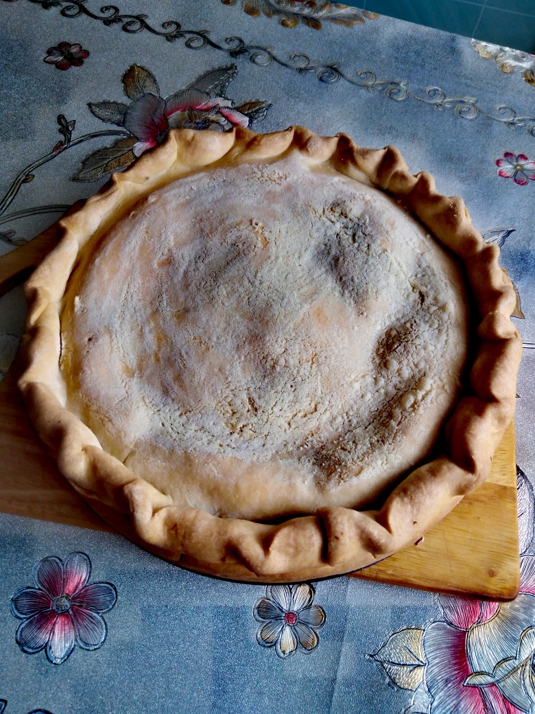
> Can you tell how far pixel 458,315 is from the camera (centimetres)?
52.7 cm
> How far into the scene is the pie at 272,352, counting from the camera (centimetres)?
50.9 cm
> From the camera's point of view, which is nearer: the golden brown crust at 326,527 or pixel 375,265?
the golden brown crust at 326,527
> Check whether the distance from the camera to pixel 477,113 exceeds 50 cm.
yes
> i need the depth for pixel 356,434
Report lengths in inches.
19.3 in
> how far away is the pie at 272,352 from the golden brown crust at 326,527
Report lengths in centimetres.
11.4 cm
